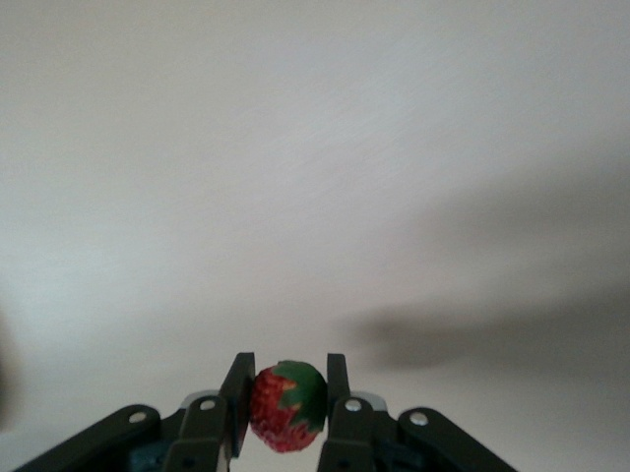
Q1. What depth does the camera see the strawberry at (x=286, y=404) at in centimeters? Use a full sentence.
A1. The z-distance from the camera to the strawberry at (x=286, y=404) is 13.7 centimetres.

Q2. depth from camera for point (x=607, y=378)
Report lengths in centimeters. Use a full sentence.
A2. Measured from the camera, point (x=607, y=378) is 17.6 centimetres away.

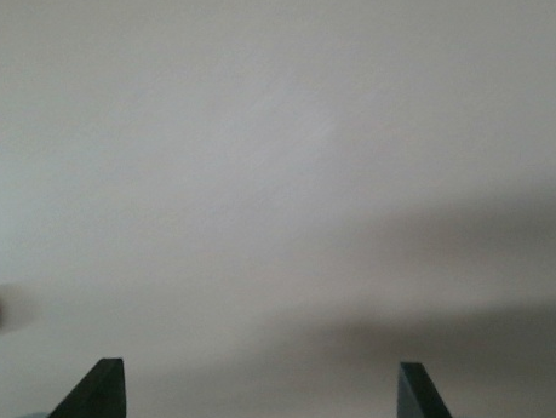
Q3. What depth does the camera see point (x=92, y=55) at in centimeters? Use a full sentence.
A3. The z-distance from the camera to point (x=92, y=55) is 27.9 centimetres.

Q4. depth from camera for point (x=109, y=256)
Report lengths in centimeters. Use a full sentence.
A4. Measured from the camera, point (x=109, y=256) is 28.8 centimetres away.

